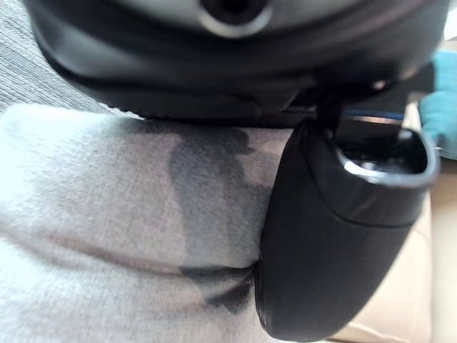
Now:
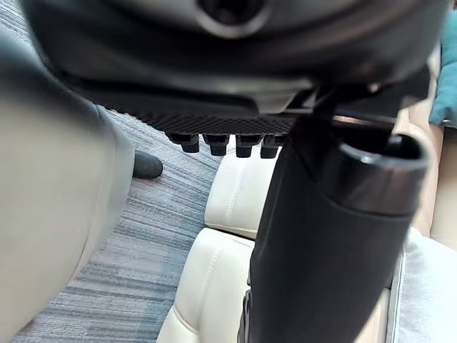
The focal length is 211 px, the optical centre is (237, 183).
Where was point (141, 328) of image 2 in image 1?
out of view
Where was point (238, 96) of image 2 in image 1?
on the gripper
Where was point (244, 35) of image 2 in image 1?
on the gripper
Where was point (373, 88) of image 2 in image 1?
on the gripper
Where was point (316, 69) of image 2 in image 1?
on the gripper
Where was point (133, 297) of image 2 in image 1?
out of view
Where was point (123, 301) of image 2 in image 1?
out of view
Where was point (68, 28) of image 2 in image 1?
on the gripper
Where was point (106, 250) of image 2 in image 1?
out of view
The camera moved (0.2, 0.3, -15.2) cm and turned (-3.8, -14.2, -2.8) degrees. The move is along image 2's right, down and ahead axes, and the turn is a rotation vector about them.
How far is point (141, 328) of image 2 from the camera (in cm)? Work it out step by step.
Match in image 1: out of view, so can't triangulate
Depth by eye ≈ 55.2 cm
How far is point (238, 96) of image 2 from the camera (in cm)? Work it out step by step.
Match in image 1: it moves with the camera, so can't triangulate
Depth by eye ≈ 5.2 cm
